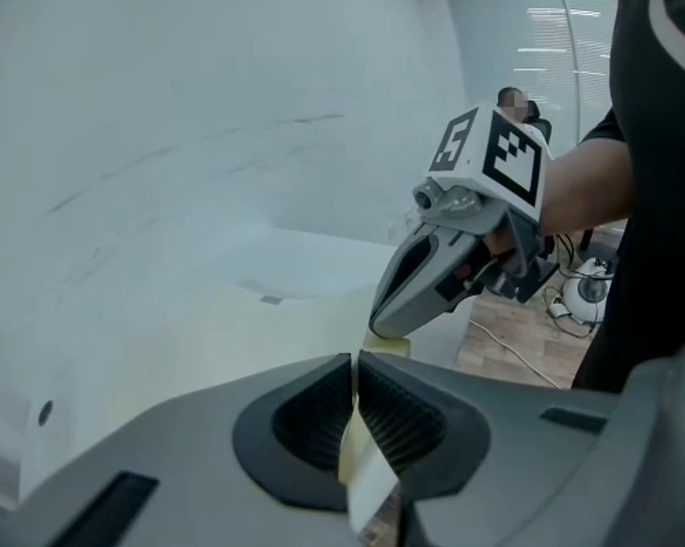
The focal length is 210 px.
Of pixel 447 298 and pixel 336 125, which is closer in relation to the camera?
pixel 447 298

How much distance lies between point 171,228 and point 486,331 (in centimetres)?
139.5

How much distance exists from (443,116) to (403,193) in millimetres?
1136

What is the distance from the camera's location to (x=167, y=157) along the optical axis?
36.5 cm

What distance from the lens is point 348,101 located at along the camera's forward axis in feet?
2.422

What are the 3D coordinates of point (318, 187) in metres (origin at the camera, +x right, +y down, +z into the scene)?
(-0.094, -0.330, 0.753)

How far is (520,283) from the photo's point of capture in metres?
0.139

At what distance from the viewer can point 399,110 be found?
3.455 ft

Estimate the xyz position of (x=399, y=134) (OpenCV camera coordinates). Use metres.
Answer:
(0.360, -0.878, 1.109)

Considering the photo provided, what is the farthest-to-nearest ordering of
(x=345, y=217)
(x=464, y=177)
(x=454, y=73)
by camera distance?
(x=454, y=73) > (x=345, y=217) > (x=464, y=177)

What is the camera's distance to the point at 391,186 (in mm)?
1172

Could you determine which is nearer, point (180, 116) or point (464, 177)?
point (464, 177)

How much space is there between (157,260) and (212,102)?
435 millimetres

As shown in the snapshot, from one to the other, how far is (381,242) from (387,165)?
18.14 inches

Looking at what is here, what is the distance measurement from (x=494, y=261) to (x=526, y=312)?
1.299 meters

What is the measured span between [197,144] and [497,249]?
0.637m

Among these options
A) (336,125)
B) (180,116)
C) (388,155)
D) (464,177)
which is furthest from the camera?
(388,155)

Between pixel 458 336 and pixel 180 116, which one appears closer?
pixel 458 336

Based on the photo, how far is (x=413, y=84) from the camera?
3.644ft

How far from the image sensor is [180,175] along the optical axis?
40.3cm

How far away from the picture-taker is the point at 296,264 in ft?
1.379

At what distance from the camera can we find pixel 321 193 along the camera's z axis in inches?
30.42

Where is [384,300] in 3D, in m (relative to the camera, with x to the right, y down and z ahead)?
(0.036, 0.023, 0.175)
